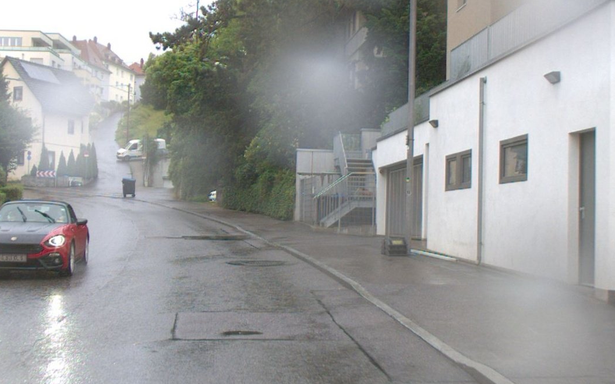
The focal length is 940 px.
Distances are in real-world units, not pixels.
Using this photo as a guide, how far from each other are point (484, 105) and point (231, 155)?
105ft

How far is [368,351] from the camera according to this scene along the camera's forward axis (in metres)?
9.02

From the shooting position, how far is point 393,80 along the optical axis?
39398mm

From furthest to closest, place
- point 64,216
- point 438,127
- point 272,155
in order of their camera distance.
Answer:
point 272,155 > point 438,127 > point 64,216

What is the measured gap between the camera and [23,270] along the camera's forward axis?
1563 centimetres

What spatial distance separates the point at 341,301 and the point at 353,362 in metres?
4.42

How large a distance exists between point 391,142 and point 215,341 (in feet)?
73.9

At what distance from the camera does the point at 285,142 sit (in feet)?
130

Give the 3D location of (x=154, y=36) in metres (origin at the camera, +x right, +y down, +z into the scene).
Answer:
(-8.25, -8.01, 50.37)

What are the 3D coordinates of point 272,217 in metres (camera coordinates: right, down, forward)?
(-1.57, 1.11, 41.88)

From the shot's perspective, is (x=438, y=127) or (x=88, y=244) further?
(x=438, y=127)

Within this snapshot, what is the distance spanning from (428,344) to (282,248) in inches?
580

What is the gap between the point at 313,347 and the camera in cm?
912

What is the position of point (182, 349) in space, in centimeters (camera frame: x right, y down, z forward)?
(-119, 143, 890)

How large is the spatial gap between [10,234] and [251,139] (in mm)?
33949

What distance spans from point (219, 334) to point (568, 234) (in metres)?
6.15

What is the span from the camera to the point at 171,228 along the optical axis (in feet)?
110

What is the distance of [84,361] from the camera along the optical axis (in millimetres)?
8273

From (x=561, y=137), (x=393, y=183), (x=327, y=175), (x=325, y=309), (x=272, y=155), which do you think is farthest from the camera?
(x=272, y=155)

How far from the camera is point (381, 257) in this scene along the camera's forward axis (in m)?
19.7

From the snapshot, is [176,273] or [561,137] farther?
[176,273]

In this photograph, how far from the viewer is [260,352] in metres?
8.74
